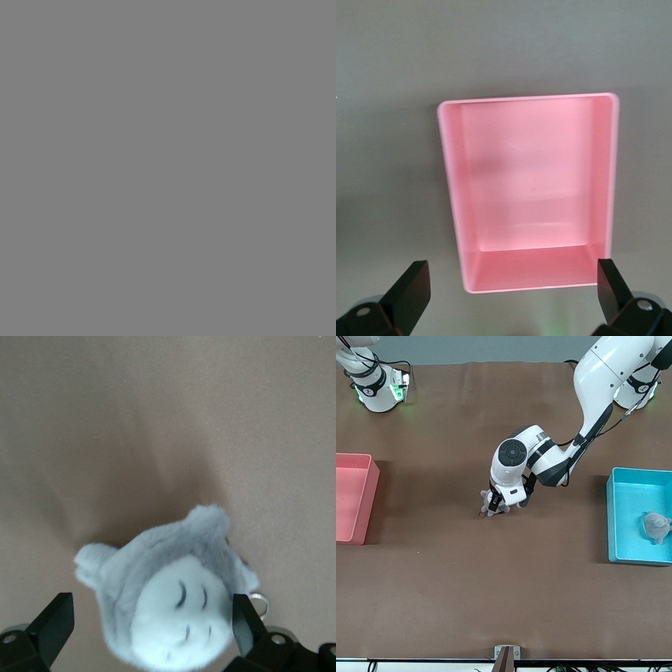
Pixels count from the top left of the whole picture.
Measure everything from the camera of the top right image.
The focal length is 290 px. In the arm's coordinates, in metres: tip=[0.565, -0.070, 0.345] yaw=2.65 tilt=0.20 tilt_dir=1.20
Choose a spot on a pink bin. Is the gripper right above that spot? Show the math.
Pink bin: pixel (530, 108)
Where the gripper would land: (519, 133)
Error right in the picture ~ 0.018 m
Error up in the picture ~ 0.044 m
Picture right, in the arm's axes = (cos(yaw), sin(yaw)) = (cos(2.65), sin(2.65)) = (-0.882, 0.472)
Picture up, in the arm's axes = (-sin(yaw), cos(yaw)) = (-0.472, -0.882)
Move = error right * picture right + error up * picture up = 0.018 * (-0.882, 0.472) + 0.044 * (-0.472, -0.882) = (-0.037, -0.030) m
Goal = tip + move = (0.565, -0.070) + (-0.037, -0.030) = (0.528, -0.100) m
Distance to move = sqrt((-0.037)**2 + (-0.030)**2) = 0.048 m
Lined up (within 0.02 m)? 0.048 >= 0.02, so no
